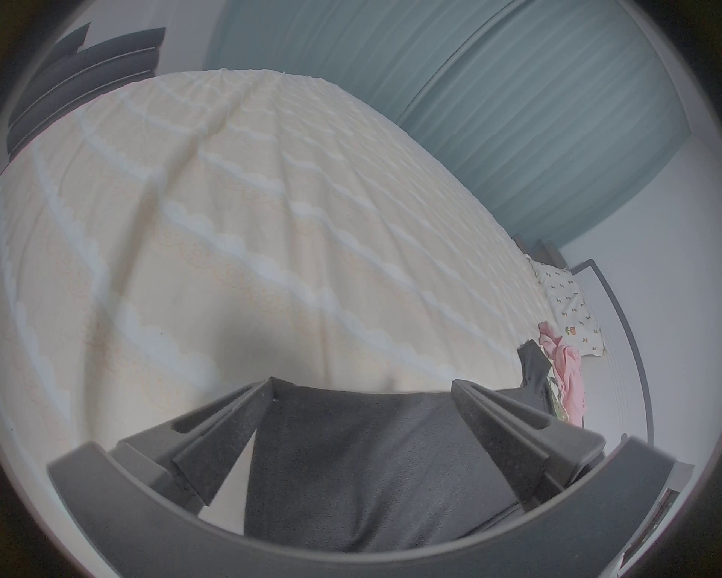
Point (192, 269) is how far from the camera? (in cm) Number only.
9.7
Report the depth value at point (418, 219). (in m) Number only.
0.297
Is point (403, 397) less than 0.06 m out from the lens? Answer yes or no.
No
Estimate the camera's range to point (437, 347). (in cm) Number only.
18.5
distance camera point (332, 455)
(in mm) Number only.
87
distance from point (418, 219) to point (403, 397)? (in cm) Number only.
26.3
